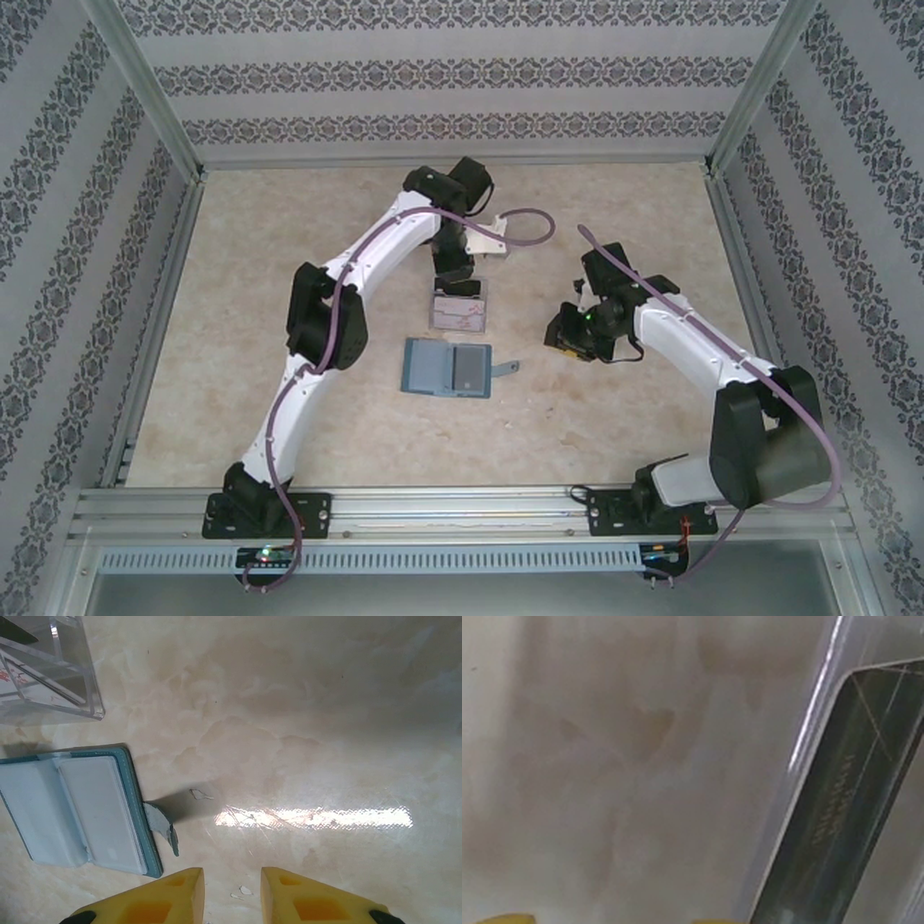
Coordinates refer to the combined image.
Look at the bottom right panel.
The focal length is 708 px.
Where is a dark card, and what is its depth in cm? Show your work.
Location: (853, 779)
Edges: (807, 771), (891, 807)
Span in the image = sqrt((891 - 807)**2 + (807 - 771)**2) = 91 px
Physical span ~ 2.0 cm
Depth = focal length * physical span / span in the image = 708 * 2.0 / 91 = 15.6 cm
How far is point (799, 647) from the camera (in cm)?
14.7
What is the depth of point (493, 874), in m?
0.172
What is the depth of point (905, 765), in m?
0.150
